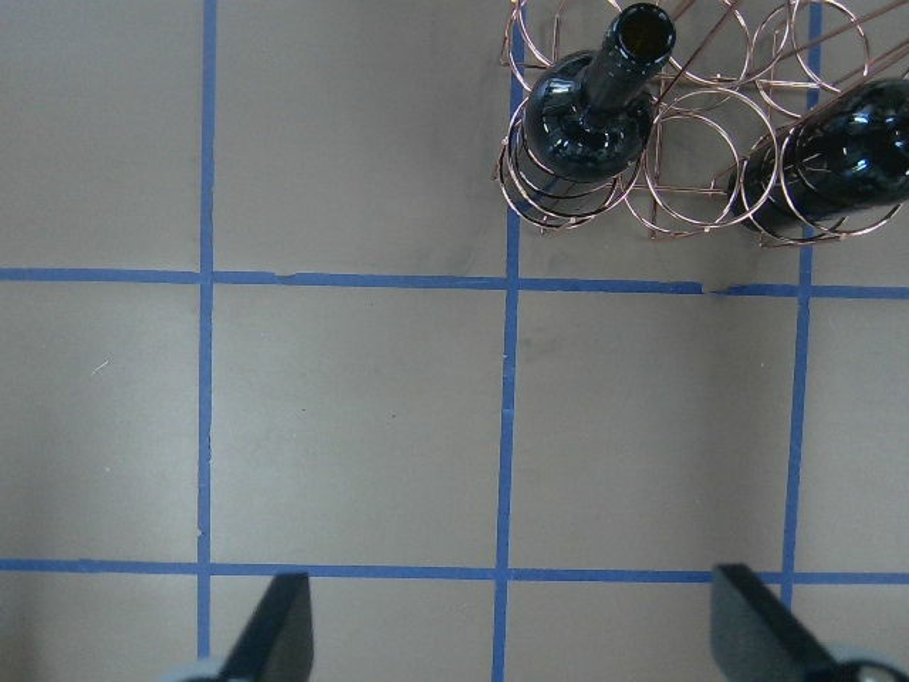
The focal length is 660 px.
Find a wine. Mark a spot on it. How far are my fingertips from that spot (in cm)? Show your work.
Where the fingertips would meet: at (507, 583), depth ≈ 16.0 cm
Wine: at (585, 127), depth ≈ 34.6 cm
Forward = object depth - fingertip depth = 34.6 - 16.0 = 18.6 cm
Right of the fingertips ≈ 5.4 cm
Down from the fingertips ≈ -17.0 cm
Distance = √(forward² + right² + down²) = √(18.6² + 5.4² + (-17.0)²) = 25.8 cm
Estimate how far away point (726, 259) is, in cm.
53.3
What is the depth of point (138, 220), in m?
0.522
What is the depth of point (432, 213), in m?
0.527
